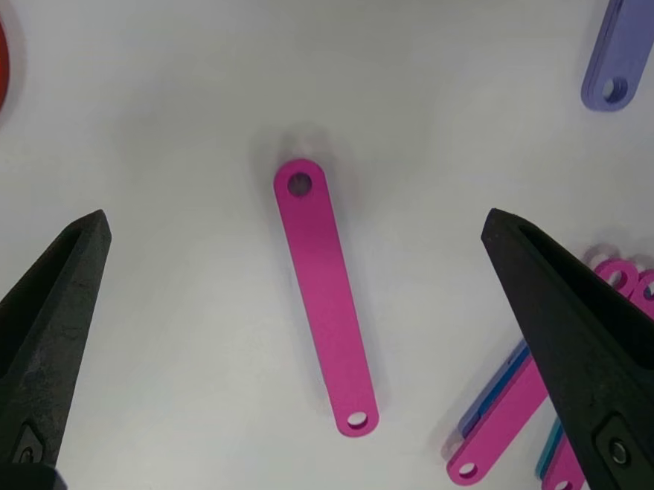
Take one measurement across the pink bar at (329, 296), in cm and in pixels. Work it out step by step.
Physical span ≈ 1.9 cm
Edge pixels: (304, 303), (350, 292)
Span in the image = √((350 - 304)² + (303 - 292)²) = 47 px
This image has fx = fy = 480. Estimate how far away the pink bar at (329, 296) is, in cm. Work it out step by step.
Distance = focal length × physical span / span in the image = 480 × 1.9 / 47 = 19.4 cm
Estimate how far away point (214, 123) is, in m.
0.18
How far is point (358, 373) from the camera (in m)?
0.21
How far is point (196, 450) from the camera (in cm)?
22.7
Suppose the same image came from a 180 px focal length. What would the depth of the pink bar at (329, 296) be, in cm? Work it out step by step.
Distance = focal length × physical span / span in the image = 180 × 1.9 / 47 = 7.3 cm
